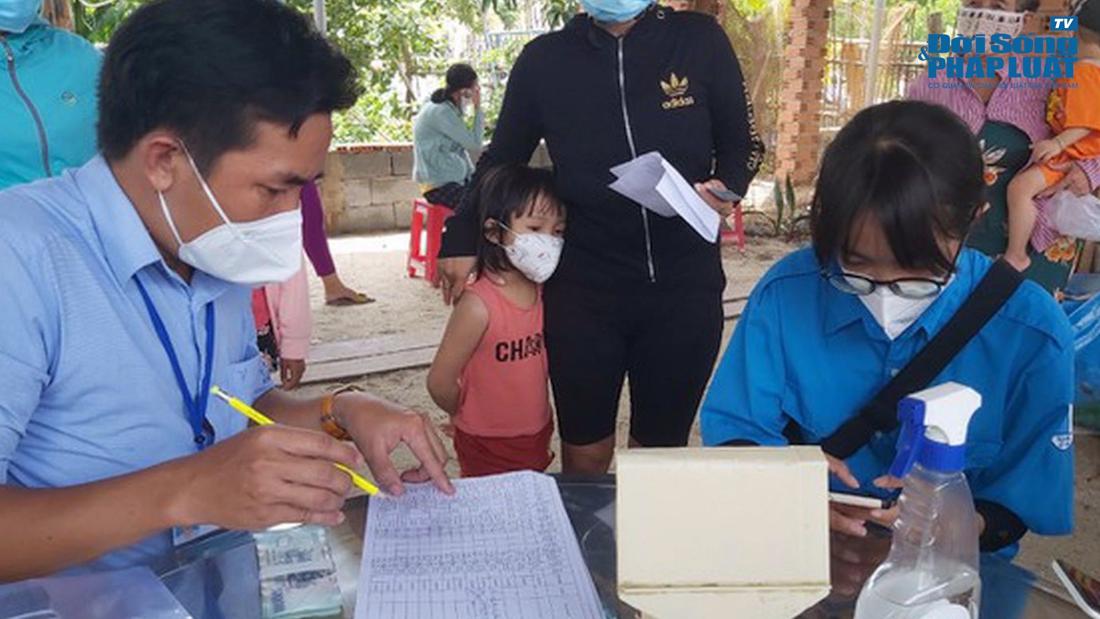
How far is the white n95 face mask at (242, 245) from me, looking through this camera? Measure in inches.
~47.2 inches.
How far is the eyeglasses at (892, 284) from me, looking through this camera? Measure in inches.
~48.0 inches.
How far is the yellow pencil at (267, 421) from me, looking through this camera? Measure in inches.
~43.7 inches.
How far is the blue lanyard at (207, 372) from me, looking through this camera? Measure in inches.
~48.1 inches.
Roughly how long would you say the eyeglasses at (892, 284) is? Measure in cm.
~11.1 centimetres.
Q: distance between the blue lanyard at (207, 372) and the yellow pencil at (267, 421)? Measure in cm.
~14.3 centimetres.
